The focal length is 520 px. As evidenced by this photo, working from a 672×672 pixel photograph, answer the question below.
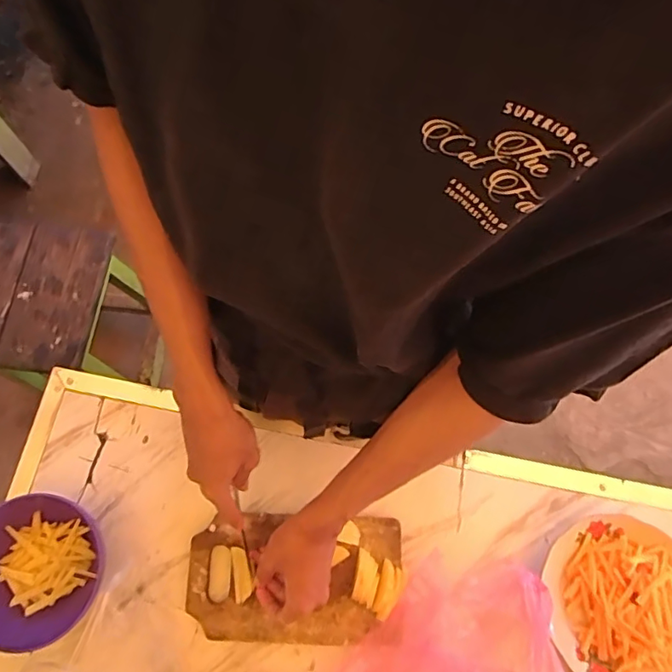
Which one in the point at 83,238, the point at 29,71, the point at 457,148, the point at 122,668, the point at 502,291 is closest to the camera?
the point at 457,148

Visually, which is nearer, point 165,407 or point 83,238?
point 165,407

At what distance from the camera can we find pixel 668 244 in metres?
0.235

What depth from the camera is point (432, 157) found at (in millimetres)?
226

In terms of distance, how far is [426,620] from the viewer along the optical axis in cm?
58.0

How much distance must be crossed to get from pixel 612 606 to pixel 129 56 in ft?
2.263

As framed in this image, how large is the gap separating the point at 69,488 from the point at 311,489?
0.989ft

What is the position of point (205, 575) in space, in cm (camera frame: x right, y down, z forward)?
(-15.3, 27.8, 61.1)

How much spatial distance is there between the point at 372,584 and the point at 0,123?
59.03 inches

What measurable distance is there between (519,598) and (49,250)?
97.7 cm

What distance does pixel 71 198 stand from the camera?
5.175 ft

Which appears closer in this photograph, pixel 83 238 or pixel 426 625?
pixel 426 625

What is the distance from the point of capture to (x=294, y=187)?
297 millimetres

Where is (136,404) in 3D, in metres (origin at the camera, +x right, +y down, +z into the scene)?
(-0.262, 0.089, 0.672)

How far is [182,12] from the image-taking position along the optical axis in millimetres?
224

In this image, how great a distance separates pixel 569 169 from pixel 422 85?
65 millimetres

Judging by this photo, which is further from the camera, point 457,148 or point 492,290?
point 492,290

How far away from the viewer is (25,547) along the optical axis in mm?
590

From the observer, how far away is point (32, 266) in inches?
38.75

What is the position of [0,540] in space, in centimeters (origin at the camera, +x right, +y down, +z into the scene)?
(-38.2, 23.2, 58.1)

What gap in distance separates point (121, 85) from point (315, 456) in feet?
1.637

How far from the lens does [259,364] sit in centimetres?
46.8

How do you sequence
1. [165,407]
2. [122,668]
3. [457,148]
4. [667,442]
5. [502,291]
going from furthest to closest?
[667,442]
[165,407]
[122,668]
[502,291]
[457,148]
